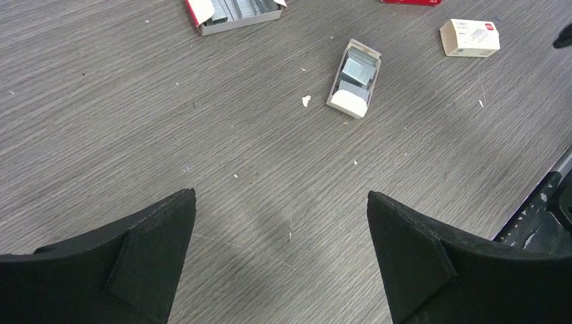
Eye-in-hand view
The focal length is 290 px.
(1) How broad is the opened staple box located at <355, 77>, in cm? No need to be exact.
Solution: That'd be about 3 cm.
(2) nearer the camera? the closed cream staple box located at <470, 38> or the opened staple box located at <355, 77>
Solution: The opened staple box is in front.
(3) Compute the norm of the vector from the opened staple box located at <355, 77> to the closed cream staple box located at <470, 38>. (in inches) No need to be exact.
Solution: Close to 6 in.
